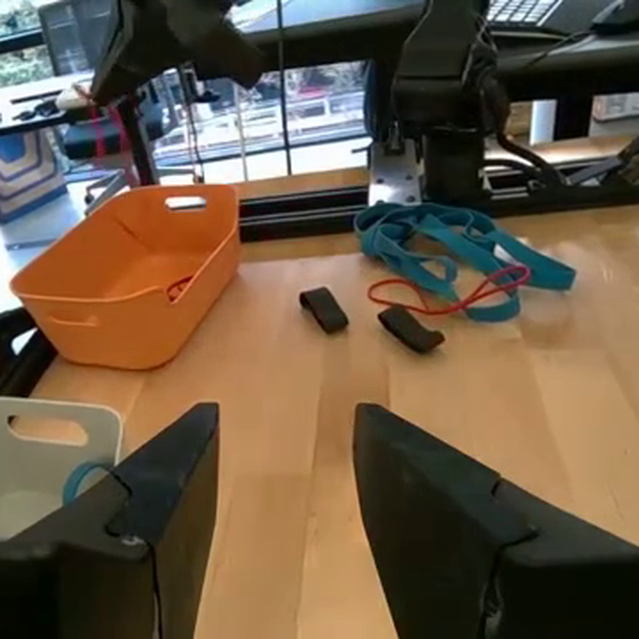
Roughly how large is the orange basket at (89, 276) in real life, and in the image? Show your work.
True span ~ 21.3 cm
Edge pixels: (55, 347), (238, 201)
Apparent span = sqrt((238 - 55)**2 + (347 - 201)**2) = 234 px
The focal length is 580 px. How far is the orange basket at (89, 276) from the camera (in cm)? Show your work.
Distance = focal length * true span / apparent span = 580 * 21.3 / 234 = 52.8 cm
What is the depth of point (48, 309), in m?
0.442
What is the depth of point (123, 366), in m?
0.459
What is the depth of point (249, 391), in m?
0.416
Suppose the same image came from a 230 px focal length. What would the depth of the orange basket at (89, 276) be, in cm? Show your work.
Distance = focal length * true span / apparent span = 230 * 21.3 / 234 = 20.9 cm
